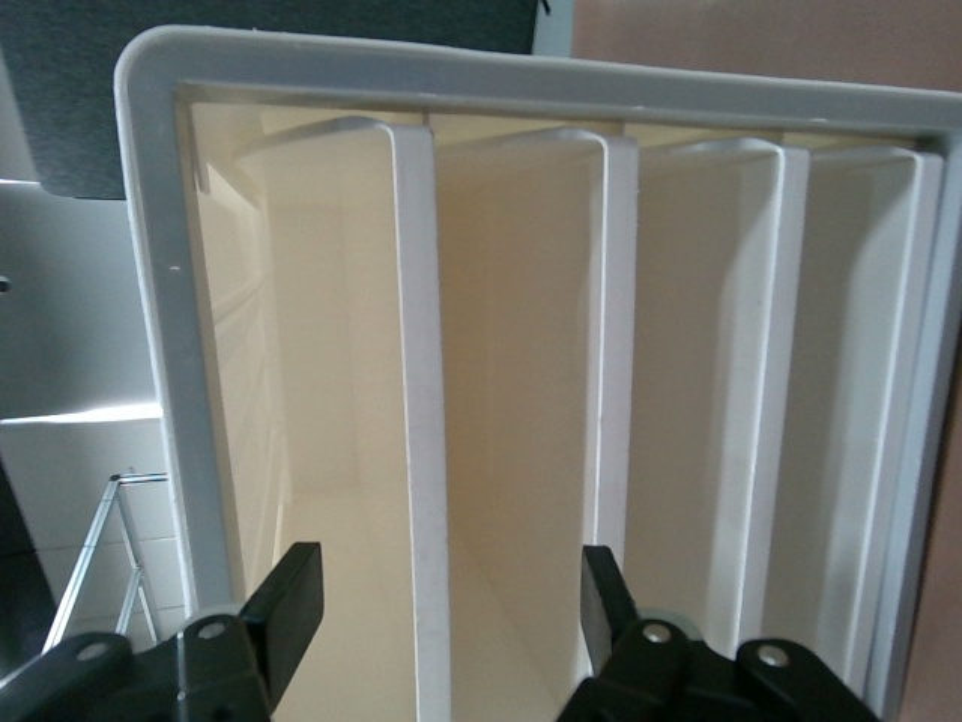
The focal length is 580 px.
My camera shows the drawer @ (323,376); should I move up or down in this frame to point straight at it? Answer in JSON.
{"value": "up"}

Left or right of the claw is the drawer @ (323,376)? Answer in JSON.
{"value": "left"}

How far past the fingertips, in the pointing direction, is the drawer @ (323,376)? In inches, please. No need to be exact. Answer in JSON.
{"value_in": 14}

